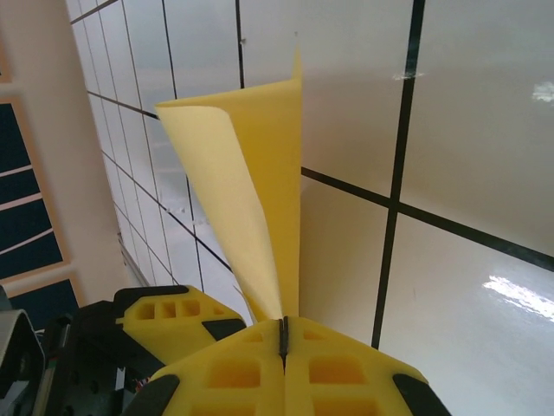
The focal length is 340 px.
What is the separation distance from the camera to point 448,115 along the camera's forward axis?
9.8cm

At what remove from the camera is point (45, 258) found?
0.67m

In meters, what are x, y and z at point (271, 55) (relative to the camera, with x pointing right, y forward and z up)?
(-0.002, 0.155, 0.071)

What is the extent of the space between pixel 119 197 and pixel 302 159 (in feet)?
1.71

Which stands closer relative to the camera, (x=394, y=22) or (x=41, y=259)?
(x=394, y=22)

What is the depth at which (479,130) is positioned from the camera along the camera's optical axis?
0.302 feet

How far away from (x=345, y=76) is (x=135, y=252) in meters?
0.57

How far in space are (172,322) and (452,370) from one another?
5.06 inches

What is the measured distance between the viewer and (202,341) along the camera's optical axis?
18.5 cm

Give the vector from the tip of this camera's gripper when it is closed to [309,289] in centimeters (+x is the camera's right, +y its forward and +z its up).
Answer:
(1.5, 8.9, -0.7)

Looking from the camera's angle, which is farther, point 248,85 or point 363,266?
point 248,85

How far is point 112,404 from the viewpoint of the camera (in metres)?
0.18

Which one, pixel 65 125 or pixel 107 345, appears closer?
pixel 107 345

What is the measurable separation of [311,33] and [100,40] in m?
0.37

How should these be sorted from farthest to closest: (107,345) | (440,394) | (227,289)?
(227,289) → (107,345) → (440,394)

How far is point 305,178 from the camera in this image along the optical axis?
0.16m

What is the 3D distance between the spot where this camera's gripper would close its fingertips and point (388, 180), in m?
0.07

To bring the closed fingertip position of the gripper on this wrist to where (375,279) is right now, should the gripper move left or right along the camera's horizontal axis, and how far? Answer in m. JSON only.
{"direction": "right", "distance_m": 0.038}

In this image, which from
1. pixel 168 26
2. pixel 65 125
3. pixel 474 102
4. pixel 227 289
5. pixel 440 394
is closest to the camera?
pixel 474 102

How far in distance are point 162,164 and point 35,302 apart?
0.56 meters

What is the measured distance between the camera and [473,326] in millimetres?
109

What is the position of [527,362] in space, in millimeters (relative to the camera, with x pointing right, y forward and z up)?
(73, 98, -44)

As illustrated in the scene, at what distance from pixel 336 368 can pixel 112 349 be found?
0.499ft

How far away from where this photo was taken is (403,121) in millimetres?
110

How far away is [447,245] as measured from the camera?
10.9 centimetres

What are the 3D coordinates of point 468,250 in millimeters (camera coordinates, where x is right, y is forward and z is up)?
(59, 104, -12)

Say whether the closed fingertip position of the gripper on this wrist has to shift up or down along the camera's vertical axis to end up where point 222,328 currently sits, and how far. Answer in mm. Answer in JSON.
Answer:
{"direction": "down", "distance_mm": 27}
